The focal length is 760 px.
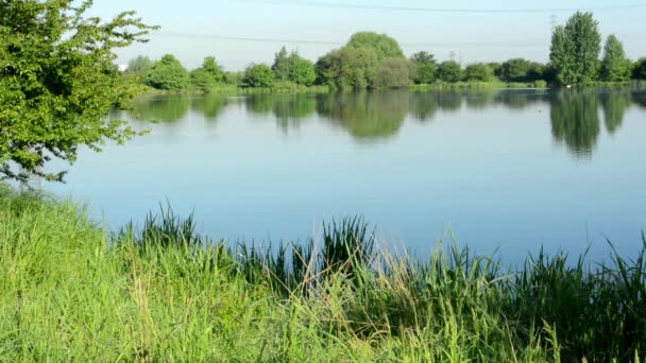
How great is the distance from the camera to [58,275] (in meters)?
5.07

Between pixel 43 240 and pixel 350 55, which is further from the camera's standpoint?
pixel 350 55

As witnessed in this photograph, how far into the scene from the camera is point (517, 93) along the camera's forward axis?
64.6m

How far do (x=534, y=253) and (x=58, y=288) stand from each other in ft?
20.2

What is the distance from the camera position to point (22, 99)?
7.26m

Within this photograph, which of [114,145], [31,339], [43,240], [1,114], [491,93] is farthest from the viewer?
[491,93]

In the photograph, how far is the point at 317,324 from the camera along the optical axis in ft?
13.2

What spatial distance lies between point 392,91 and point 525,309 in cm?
7194

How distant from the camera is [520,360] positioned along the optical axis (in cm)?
355

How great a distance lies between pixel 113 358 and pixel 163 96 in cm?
6820

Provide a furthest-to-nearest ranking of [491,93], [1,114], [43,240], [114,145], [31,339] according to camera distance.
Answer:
[491,93]
[114,145]
[1,114]
[43,240]
[31,339]

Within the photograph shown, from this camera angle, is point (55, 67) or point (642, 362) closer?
point (642, 362)

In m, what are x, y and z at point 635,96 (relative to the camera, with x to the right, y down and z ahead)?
(21.49, -5.87, 51.91)

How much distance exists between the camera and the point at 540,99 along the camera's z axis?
53188mm

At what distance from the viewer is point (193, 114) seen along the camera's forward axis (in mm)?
40094

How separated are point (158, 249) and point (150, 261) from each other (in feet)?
1.01

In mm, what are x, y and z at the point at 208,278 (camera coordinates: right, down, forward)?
(-776, 661, 5137)

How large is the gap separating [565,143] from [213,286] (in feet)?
65.7

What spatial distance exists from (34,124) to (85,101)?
30.3 inches

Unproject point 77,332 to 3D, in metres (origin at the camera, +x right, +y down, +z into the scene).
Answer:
(-1.18, 0.72, 3.62)

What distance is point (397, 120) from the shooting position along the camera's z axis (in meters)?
34.2

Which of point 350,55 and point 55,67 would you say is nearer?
point 55,67

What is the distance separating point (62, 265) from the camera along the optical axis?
5.18 metres
